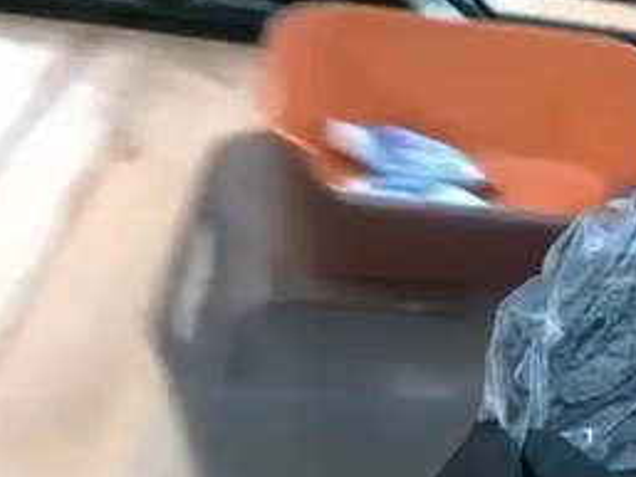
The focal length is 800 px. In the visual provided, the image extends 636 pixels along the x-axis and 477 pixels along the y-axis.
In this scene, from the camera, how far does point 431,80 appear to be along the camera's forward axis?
44.8 cm

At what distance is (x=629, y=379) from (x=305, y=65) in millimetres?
337

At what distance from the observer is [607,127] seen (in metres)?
0.435

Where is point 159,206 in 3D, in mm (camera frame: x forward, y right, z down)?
(423, -78, -15)

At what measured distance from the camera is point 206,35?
0.579 m

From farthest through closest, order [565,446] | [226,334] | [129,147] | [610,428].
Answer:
[129,147], [226,334], [610,428], [565,446]

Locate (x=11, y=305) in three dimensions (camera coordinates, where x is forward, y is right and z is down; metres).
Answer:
(0.360, -0.129, 0.030)

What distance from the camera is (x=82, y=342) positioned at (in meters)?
0.344

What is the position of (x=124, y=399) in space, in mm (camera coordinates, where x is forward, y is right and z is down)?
(320, -74, 63)

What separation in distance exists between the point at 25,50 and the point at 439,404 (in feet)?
1.405

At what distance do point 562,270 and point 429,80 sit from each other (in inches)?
13.12

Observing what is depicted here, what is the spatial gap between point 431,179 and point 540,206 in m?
0.067

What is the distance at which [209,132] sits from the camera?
0.483m

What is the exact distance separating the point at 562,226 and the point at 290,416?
0.541 ft

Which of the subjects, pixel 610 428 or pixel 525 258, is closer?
pixel 610 428

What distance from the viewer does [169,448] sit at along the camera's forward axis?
300 millimetres

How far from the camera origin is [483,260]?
35.1 cm

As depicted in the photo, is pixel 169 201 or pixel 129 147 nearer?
pixel 169 201

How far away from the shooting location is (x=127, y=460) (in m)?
0.296

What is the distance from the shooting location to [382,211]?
33.9 centimetres

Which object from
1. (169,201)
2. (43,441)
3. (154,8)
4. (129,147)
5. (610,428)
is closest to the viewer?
(610,428)

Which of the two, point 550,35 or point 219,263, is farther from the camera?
point 550,35
